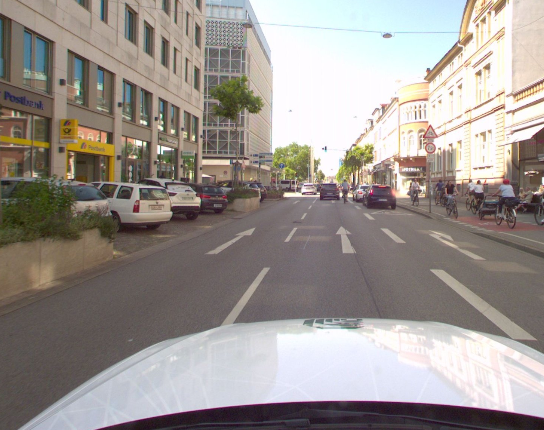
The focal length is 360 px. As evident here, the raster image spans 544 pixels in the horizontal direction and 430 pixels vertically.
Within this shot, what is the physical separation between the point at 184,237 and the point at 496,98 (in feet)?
64.5

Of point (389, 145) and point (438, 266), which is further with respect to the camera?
point (389, 145)

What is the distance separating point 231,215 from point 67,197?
425 inches

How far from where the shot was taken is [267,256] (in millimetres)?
7905

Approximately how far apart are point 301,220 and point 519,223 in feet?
28.3

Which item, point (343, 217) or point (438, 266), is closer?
point (438, 266)

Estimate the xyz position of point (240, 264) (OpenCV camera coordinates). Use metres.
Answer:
(-0.53, 0.91, 7.19)

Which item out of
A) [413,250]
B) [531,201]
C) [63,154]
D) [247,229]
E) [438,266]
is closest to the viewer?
[438,266]

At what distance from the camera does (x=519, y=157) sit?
17745 mm

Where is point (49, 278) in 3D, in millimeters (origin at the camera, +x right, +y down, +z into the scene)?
(-3447, 948, 6499)

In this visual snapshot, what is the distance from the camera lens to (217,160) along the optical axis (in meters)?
53.8

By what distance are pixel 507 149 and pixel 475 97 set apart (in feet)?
20.2

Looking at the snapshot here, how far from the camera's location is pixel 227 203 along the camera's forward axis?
1826 centimetres

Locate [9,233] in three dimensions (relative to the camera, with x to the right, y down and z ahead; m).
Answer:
(-3.62, 0.23, 5.82)

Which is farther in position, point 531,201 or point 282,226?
point 531,201

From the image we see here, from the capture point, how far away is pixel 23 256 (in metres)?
6.00

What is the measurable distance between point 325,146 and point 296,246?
4350cm

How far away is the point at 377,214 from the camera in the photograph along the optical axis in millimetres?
17815

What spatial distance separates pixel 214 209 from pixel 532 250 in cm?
1320

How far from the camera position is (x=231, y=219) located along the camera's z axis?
16573 millimetres

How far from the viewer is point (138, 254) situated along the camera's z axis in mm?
8852

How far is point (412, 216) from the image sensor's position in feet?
55.4

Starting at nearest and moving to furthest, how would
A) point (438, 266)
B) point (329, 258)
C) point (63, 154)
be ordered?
1. point (438, 266)
2. point (329, 258)
3. point (63, 154)
